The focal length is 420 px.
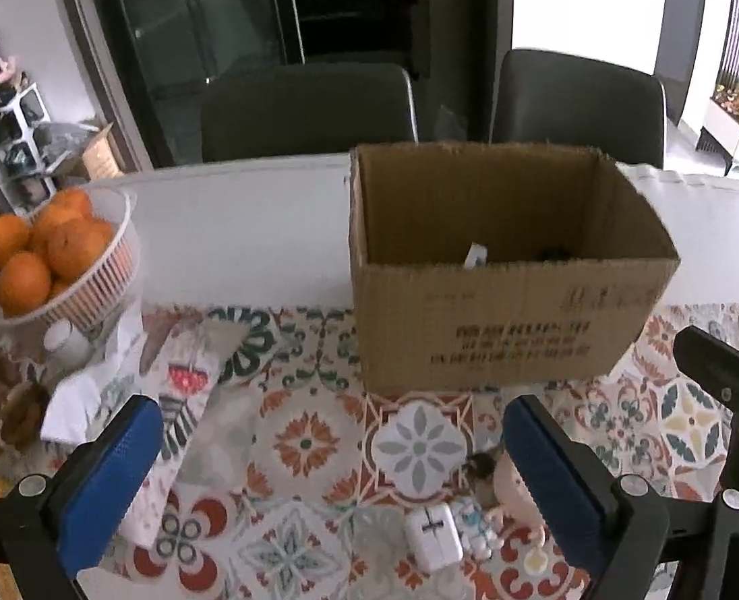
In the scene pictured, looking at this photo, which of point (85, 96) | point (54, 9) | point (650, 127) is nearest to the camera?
point (650, 127)

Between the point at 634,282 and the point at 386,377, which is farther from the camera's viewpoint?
the point at 386,377

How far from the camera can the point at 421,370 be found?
32.0 cm

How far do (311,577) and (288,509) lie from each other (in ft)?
0.193

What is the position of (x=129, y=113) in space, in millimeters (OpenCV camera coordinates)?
(-1003, -789, 1412)

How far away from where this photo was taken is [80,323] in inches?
15.27

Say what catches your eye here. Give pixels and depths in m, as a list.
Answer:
- open cardboard box [507,322]: 0.273 m
- small white adapter [433,536]: 0.237 m

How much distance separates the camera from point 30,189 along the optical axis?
1320 mm

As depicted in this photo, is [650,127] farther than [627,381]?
Yes

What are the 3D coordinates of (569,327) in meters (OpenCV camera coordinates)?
(0.147, 0.021, 0.279)

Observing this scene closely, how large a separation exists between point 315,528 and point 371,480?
0.058 meters

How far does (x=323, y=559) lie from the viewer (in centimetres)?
26.5

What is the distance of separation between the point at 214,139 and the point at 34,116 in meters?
1.348

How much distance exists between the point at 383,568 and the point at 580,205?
1.203 feet

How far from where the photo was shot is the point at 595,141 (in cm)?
69.9

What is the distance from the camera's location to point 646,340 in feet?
1.204

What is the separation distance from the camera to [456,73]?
1.436 metres

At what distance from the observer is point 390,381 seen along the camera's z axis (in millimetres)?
337
